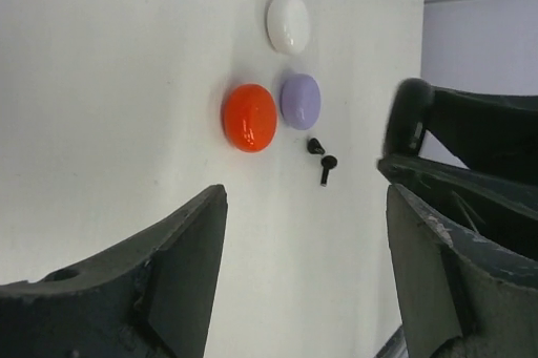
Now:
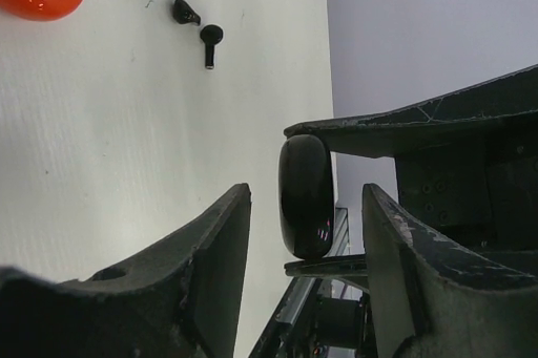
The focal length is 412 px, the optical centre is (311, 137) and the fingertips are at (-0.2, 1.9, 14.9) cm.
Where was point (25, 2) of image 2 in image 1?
[246, 143]
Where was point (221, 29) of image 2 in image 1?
[336, 159]
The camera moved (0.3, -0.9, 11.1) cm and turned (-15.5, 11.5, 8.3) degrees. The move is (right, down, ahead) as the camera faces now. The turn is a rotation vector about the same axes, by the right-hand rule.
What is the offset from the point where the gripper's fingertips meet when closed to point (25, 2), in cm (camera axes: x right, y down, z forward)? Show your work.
In image 1: (246, 143)
Lens distortion: small
Without the rotation = (246, 143) rotated by (15.5, -11.5, -8.3) degrees = (147, 43)
Parallax in x = 147 - 25 = 122 px
Pixels from centre = 147 - 311 = -164 px
Depth = (focal length * move right - pixels from centre * move ahead) / parallax = (412 * 0.3 - (-164) * 11.1) / 122 = (123.6 - (-1820.4)) / 122 = 1944 / 122 = 15.9 cm
Right of the camera: about -11.2 cm
Down from the camera: about -5.3 cm
From the fingertips = (right, down, depth) - fingertips = (-11.2, -5.3, 15.9) - (-0.2, 1.9, 14.9) = (-11.0, -7.2, 1.0) cm
Between the fingers? no
